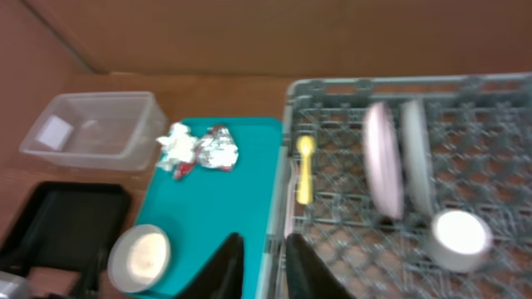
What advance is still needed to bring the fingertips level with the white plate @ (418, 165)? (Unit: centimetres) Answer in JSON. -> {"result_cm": 23.4}
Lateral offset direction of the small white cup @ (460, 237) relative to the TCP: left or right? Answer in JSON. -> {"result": "right"}
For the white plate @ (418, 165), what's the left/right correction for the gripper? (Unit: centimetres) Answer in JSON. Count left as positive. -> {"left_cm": -19.8}
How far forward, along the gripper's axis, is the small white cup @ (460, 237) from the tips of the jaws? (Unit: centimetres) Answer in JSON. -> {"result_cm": 19.5}
